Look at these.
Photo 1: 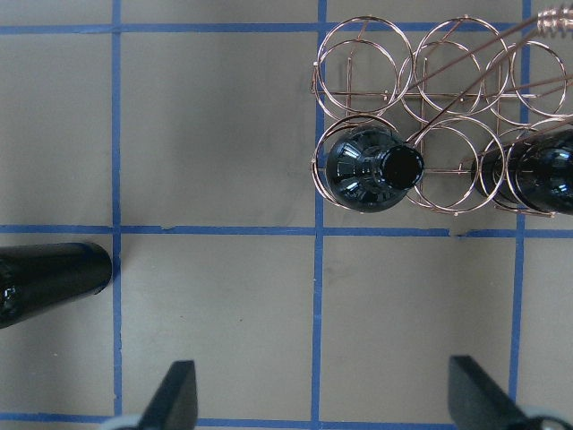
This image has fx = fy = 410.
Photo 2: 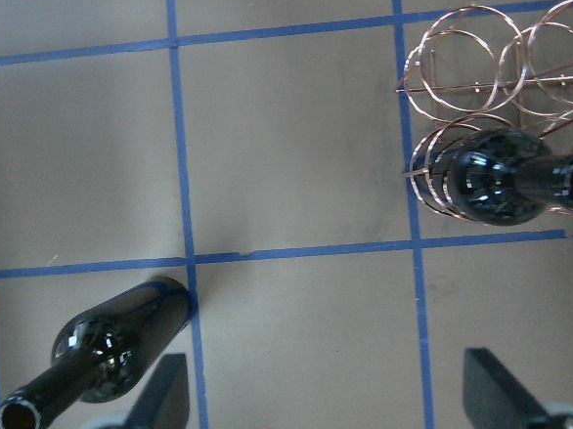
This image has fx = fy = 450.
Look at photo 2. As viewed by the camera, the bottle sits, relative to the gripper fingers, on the left.
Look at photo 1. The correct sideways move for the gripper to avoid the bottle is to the left.
